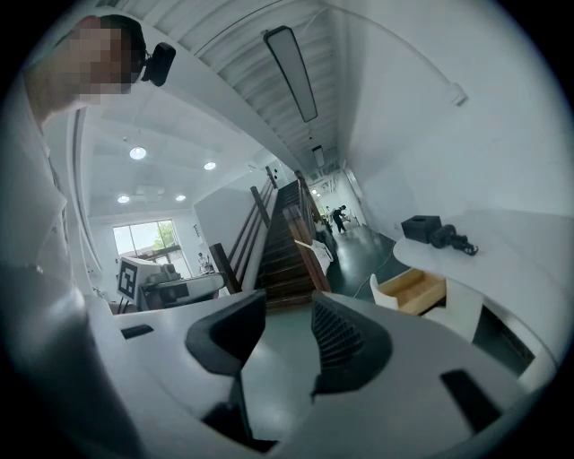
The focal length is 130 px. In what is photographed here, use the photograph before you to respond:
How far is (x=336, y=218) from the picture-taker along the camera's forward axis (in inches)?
212.01

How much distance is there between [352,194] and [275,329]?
439.3 centimetres

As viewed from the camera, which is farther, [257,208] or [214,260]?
[257,208]

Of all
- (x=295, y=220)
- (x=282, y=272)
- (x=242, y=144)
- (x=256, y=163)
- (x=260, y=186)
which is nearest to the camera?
(x=295, y=220)

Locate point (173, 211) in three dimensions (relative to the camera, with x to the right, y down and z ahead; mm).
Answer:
(-7069, -1008, 6859)

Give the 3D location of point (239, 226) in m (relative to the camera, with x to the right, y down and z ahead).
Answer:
(-1.056, -0.023, 2.813)

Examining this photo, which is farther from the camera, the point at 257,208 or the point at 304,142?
the point at 257,208

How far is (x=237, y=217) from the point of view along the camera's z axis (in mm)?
2908

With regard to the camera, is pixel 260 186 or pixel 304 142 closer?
pixel 304 142

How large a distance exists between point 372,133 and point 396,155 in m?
0.462

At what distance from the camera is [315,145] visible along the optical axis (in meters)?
2.913

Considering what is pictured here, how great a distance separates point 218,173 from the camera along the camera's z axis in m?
6.463

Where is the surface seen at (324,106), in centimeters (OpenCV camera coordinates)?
(57.1, -191.7, 167.3)

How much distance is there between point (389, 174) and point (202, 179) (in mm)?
7854

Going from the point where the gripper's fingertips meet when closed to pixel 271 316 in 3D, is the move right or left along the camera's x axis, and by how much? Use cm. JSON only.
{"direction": "left", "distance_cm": 25.0}

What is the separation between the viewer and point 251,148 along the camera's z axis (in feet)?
19.560

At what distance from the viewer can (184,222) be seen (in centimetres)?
719.6

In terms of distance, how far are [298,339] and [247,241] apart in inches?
81.97

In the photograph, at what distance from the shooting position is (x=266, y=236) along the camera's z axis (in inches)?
140.62

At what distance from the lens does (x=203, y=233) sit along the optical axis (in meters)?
1.957

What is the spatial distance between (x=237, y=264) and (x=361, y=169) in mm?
2968

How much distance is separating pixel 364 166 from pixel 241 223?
2.740 m

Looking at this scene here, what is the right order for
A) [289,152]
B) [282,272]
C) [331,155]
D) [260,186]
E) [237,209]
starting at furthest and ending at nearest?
[260,186]
[331,155]
[237,209]
[289,152]
[282,272]

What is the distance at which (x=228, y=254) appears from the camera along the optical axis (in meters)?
2.233

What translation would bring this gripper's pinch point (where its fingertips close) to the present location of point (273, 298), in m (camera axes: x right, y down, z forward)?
(-0.229, 1.136, 2.006)

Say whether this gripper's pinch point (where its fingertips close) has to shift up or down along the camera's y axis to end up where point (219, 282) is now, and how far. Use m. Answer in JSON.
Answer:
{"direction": "down", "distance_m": 0.026}

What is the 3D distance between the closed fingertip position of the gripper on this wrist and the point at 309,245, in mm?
1383
